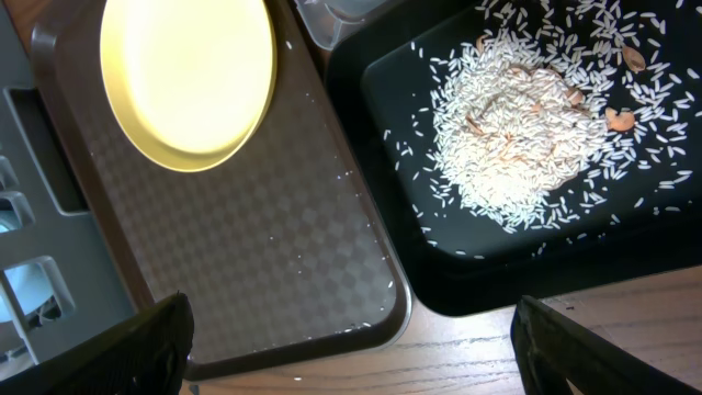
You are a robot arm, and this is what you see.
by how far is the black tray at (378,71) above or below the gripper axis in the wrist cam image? Looks like 4.7 centimeters up.
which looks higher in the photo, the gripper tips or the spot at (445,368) The gripper tips are higher in the photo.
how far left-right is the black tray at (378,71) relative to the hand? I'd say 2.1 centimeters to the right.
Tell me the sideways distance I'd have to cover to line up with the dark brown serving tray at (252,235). Looks like 8.6 centimeters to the left.
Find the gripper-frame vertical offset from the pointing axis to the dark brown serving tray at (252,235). The gripper should go 9.3 centimeters down.
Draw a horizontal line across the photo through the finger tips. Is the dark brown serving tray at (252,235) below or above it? In the photo, the dark brown serving tray at (252,235) is above the finger tips.
